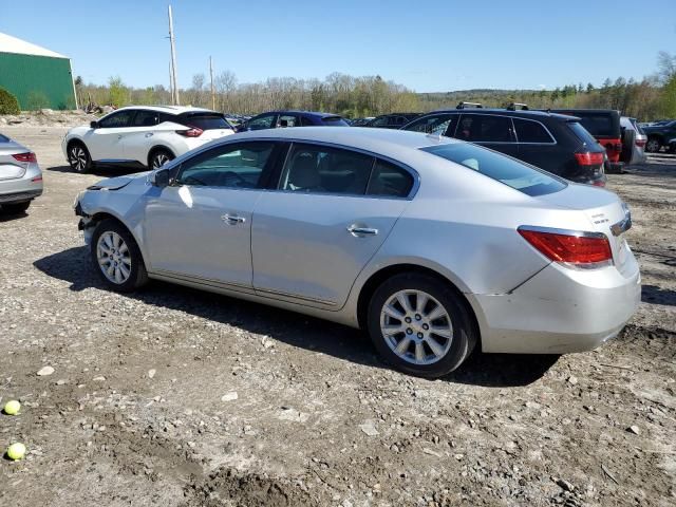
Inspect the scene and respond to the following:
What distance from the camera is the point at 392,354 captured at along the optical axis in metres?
3.71

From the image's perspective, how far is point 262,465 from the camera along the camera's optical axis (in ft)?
9.06

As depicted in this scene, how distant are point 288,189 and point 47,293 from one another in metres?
2.67

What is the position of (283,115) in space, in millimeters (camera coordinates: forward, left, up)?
(13680, 1343, 3404)

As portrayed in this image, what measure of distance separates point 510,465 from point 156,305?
3274 mm

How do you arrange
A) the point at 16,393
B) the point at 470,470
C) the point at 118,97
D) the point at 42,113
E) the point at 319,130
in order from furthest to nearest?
the point at 118,97 → the point at 42,113 → the point at 319,130 → the point at 16,393 → the point at 470,470

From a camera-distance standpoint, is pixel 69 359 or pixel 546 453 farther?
pixel 69 359

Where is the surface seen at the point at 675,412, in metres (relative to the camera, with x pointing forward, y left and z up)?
(3.28, -2.00, -0.94)

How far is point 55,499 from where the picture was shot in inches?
98.0

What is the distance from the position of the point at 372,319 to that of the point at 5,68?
2179 inches

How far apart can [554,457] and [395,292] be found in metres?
1.32

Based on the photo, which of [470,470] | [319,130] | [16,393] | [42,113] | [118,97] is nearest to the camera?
[470,470]

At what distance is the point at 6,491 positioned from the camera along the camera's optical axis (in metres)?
2.52

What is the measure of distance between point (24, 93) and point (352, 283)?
55390mm

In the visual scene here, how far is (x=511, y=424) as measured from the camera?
3156 mm

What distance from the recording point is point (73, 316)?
459 cm

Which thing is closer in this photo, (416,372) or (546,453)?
(546,453)

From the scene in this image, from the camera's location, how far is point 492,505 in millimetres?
2504

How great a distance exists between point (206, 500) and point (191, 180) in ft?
9.28

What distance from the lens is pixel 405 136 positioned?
4207 mm

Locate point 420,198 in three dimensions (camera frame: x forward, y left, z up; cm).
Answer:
(356, -53, 36)

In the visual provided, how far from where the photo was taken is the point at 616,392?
3.52 meters

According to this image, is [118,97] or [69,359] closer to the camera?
[69,359]
